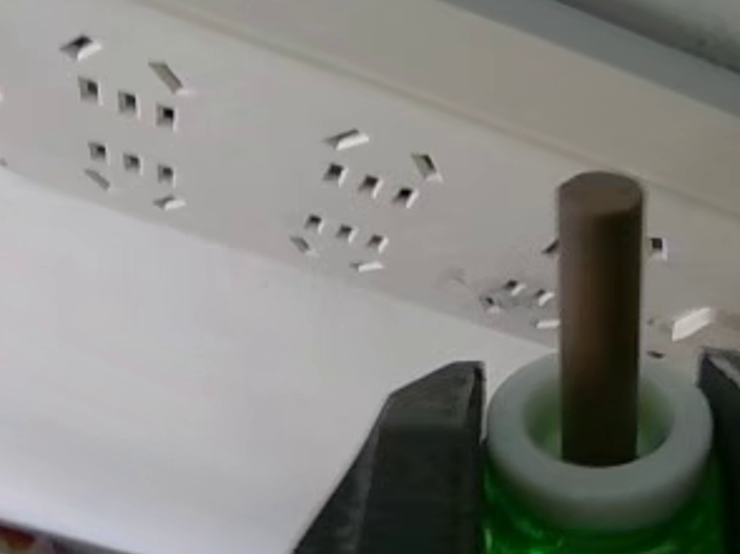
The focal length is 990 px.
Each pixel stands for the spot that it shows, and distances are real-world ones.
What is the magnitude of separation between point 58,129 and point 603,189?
0.424ft

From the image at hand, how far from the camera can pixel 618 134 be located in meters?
0.147

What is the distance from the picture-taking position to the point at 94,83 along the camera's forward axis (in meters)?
0.164

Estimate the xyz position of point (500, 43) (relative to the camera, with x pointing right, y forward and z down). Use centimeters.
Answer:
(1.9, 14.3, -3.4)

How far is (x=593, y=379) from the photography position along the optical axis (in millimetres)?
83

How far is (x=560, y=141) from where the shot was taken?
0.481 feet

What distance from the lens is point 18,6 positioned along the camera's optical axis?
0.148 meters

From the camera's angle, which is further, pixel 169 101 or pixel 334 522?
pixel 169 101

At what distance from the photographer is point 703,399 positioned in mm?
88

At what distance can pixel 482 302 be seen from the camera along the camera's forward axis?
0.209m

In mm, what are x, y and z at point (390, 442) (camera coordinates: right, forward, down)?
(2, 80, 13)

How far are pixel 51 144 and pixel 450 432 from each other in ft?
0.427

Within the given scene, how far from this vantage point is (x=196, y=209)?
0.656 feet

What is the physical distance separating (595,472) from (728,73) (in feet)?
0.302

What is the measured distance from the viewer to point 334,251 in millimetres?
200

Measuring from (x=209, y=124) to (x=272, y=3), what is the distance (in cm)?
3.0

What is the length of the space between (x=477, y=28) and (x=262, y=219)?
0.227 feet

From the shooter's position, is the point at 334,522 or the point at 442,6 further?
the point at 442,6

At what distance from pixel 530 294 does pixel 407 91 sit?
6.9cm

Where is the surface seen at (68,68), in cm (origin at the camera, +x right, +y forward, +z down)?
(-4.7, 16.1, -3.3)
